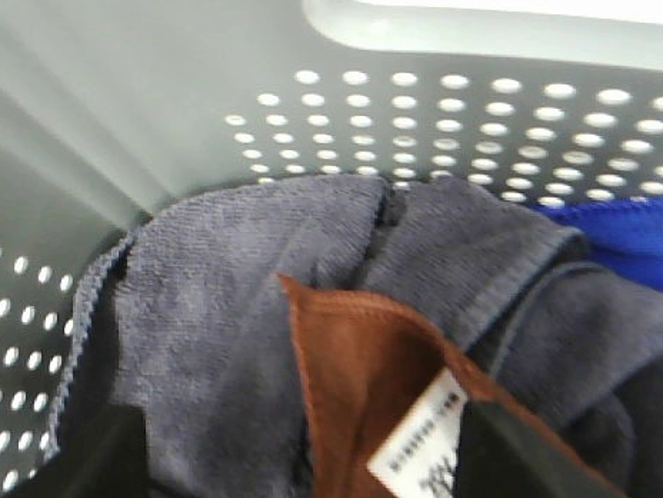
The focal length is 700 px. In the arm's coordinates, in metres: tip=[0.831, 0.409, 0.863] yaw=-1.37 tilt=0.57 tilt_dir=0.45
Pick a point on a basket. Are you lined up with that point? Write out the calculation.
Basket: pixel (60, 100)
Where the gripper would land: (313, 446)
Offset right in the picture ≈ -0.051 m
Offset up in the picture ≈ 0.070 m
Picture right, in the arm's axes = (cos(yaw), sin(yaw)) = (cos(-1.37), sin(-1.37)) = (0.199, -0.980)
Picture up, in the arm's axes = (-sin(yaw), cos(yaw)) = (0.980, 0.199)
Move = offset right * picture right + offset up * picture up = -0.051 * (0.199, -0.980) + 0.070 * (0.980, 0.199) = (0.058, 0.064) m
Goal = tip + move = (0.831, 0.409) + (0.058, 0.064) = (0.889, 0.473) m
Distance to move = sqrt(0.058^2 + 0.064^2) = 0.086 m
Lined up (within 0.02 m)? 0.086 >= 0.02, so no
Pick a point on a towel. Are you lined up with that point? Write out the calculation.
Towel: pixel (345, 388)
Where the gripper would land: (313, 446)
Offset right in the picture ≈ 0.006 m
Offset up in the picture ≈ 0.012 m
Picture right, in the arm's axes = (cos(yaw), sin(yaw)) = (cos(-1.37), sin(-1.37)) = (0.199, -0.980)
Picture up, in the arm's axes = (-sin(yaw), cos(yaw)) = (0.980, 0.199)
Move = offset right * picture right + offset up * picture up = 0.006 * (0.199, -0.980) + 0.012 * (0.980, 0.199) = (0.013, -0.003) m
Goal = tip + move = (0.831, 0.409) + (0.013, -0.003) = (0.844, 0.406) m
Distance to move = sqrt(0.013^2 + (-0.003)^2) = 0.013 m
Lined up (within 0.02 m)? 0.013 < 0.02, so yes
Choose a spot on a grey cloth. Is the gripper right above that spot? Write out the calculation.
Grey cloth: pixel (217, 316)
Where the gripper would land: (313, 446)
Offset right in the picture ≈ -0.030 m
Offset up in the picture ≈ 0.030 m
Picture right, in the arm's axes = (cos(yaw), sin(yaw)) = (cos(-1.37), sin(-1.37)) = (0.199, -0.980)
Picture up, in the arm's axes = (-sin(yaw), cos(yaw)) = (0.980, 0.199)
Move = offset right * picture right + offset up * picture up = -0.030 * (0.199, -0.980) + 0.030 * (0.980, 0.199) = (0.023, 0.035) m
Goal = tip + move = (0.831, 0.409) + (0.023, 0.035) = (0.854, 0.444) m
Distance to move = sqrt(0.023^2 + 0.035^2) = 0.042 m
Lined up (within 0.02 m)? 0.042 >= 0.02, so no
